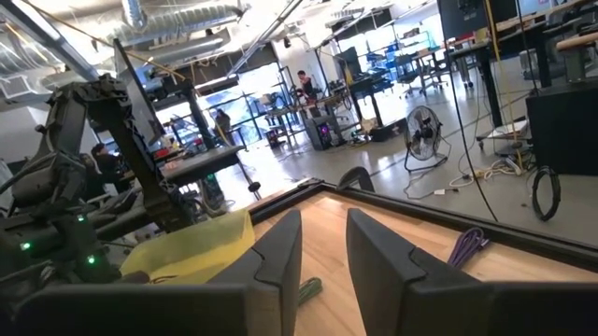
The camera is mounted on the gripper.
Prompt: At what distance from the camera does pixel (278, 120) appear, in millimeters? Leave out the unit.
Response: 5490

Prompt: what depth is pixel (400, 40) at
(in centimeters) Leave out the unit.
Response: 488.6

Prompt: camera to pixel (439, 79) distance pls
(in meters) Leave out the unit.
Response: 4.808

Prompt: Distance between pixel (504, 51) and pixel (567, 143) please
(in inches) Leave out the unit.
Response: 35.4

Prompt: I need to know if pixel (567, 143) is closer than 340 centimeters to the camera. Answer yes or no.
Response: yes

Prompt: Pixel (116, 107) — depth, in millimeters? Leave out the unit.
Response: 587

